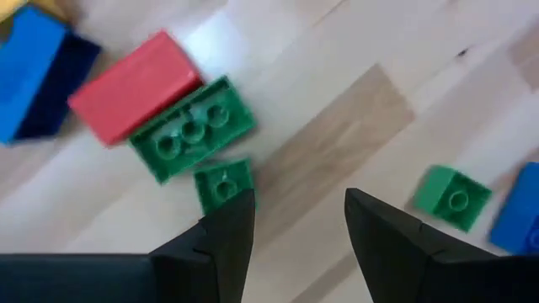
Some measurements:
The lateral correction needed for the red block seen at 136,87 is to the left.
The left/right gap between the gripper fingers and the small green block seen at 224,183 measures 39 mm to the left.
The along-axis distance from the fingertips to the small green block seen at 224,183 works out to 52 mm.
Centering the tool tip on the longer green block seen at 194,128 calls for a sideways translation of 52 mm to the left.
In the camera picture, the jaws need to travel toward the red block seen at 136,87 by going up.
